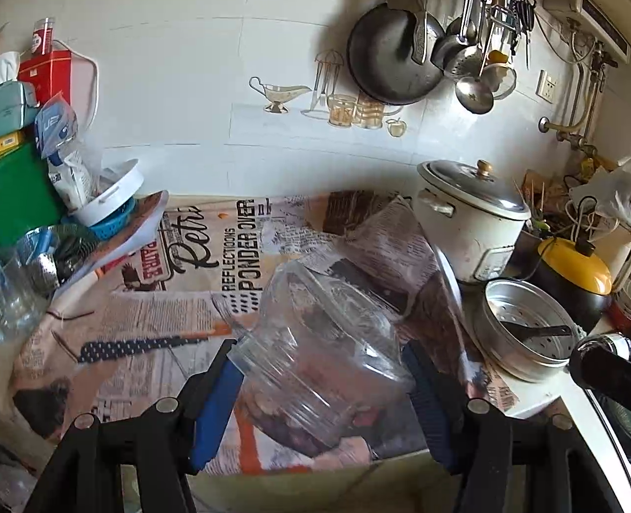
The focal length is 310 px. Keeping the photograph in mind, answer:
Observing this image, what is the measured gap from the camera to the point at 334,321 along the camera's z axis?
10.4cm

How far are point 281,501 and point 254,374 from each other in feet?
2.256

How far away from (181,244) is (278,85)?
0.382 metres

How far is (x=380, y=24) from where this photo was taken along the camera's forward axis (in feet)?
1.451

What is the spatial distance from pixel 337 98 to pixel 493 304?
20.86 inches

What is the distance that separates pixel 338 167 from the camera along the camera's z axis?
68.7 cm

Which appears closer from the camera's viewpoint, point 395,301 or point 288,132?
point 395,301

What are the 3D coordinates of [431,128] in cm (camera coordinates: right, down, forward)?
(27.7, -31.3, 65.5)

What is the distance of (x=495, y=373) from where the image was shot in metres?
0.400

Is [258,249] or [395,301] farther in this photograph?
[258,249]

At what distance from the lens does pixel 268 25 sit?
1.577ft

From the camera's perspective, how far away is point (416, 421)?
0.328 meters

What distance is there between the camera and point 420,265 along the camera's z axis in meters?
0.517

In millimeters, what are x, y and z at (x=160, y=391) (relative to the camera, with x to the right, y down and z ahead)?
(-191, 162, 312)

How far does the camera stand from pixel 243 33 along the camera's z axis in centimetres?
48.4

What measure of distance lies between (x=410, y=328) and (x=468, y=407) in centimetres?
42.6

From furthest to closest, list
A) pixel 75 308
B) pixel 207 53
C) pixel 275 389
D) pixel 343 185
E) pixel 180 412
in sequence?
pixel 343 185, pixel 207 53, pixel 75 308, pixel 275 389, pixel 180 412

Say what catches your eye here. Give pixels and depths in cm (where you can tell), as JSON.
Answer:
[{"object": "clear crushed plastic bottle", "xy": [318, 346]}, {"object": "newspaper-print counter cover", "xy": [184, 307], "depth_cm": 43.6}]
